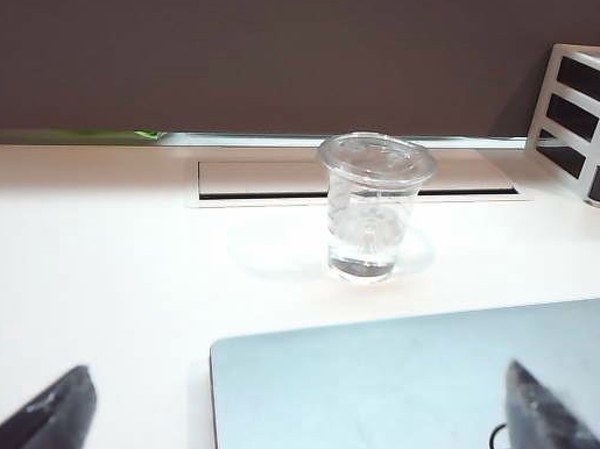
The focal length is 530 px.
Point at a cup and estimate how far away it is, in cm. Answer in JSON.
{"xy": [379, 171], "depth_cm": 40.0}
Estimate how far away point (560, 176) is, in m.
0.679
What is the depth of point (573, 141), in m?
0.655
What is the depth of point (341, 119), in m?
0.674
